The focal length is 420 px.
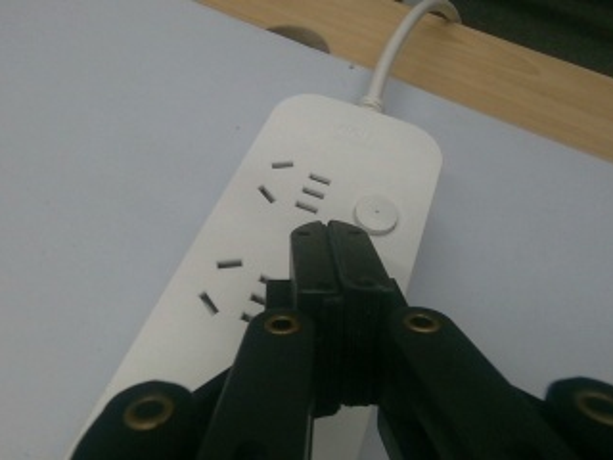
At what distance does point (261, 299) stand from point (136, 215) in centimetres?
7.4

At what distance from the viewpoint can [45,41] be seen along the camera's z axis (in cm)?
20.5

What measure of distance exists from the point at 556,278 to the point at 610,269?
0.080 ft

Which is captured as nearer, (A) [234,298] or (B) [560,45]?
(A) [234,298]

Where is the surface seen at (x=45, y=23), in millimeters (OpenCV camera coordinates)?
(-139, -110, 211)

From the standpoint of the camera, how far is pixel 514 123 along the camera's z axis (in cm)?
23.8

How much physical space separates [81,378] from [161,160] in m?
0.091

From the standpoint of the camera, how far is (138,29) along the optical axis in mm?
215

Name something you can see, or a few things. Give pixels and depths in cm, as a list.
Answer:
- round white button (376, 211): 13.6 cm
- strip (257, 238): 12.9 cm

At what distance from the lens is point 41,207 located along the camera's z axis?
15.9 centimetres

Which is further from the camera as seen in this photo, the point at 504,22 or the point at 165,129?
the point at 504,22

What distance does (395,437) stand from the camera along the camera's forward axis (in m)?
0.070

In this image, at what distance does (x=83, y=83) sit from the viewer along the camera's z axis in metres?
0.193

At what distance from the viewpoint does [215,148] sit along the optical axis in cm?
18.2

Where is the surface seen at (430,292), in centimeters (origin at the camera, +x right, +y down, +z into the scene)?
(4.6, 2.3, 16.0)

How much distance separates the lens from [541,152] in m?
0.201

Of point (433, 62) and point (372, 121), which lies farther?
point (433, 62)
